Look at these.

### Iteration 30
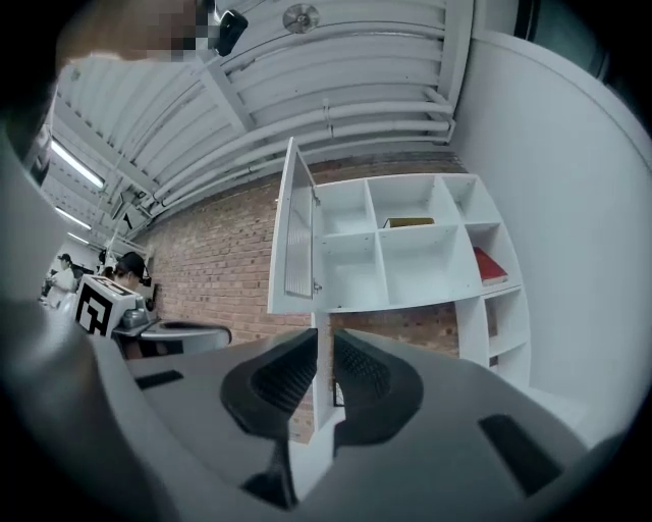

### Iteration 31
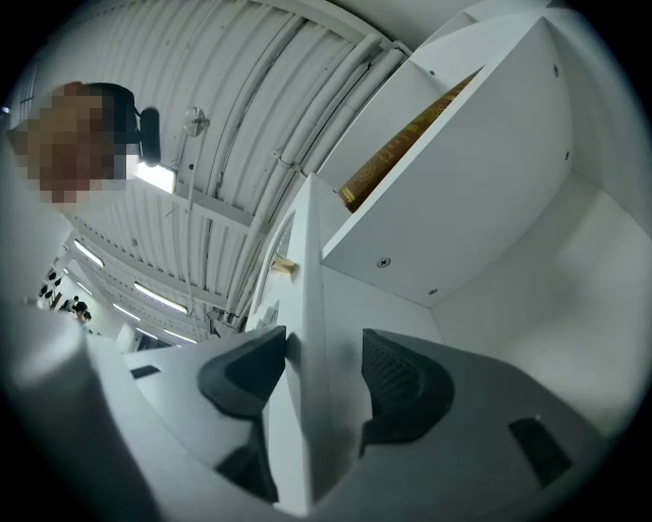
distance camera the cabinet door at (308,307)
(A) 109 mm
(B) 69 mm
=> (A)
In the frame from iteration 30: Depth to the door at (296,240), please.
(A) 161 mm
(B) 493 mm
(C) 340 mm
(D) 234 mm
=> (B)
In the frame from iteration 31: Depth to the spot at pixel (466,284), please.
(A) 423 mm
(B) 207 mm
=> (B)
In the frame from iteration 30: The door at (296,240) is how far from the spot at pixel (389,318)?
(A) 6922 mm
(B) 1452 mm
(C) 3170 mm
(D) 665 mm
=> (D)
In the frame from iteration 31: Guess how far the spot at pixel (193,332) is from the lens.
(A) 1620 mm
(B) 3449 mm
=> (B)
